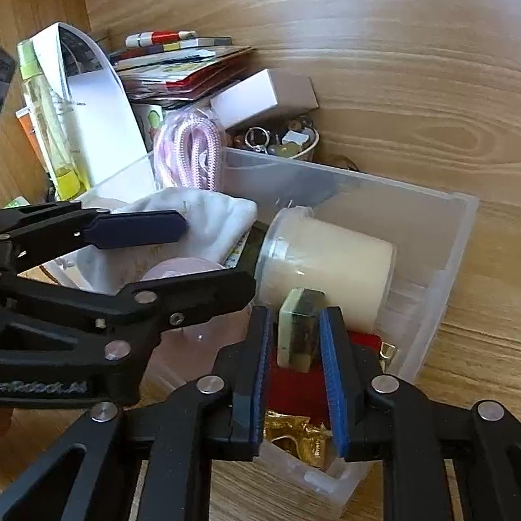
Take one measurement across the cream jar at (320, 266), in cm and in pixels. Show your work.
Physical size ≈ 6.7 cm
Edges: (260, 249), (390, 286)
Size in the image = sqrt((390 - 260)^2 + (286 - 249)^2) = 135 px
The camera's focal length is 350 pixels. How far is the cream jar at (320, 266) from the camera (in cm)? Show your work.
Depth = focal length * physical size / size in the image = 350 * 6.7 / 135 = 17.4 cm
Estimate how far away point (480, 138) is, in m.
0.268
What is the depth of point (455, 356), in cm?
18.1
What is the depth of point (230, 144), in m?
0.300
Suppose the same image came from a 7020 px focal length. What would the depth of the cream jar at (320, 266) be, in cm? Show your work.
Depth = focal length * physical size / size in the image = 7020 * 6.7 / 135 = 348.4 cm
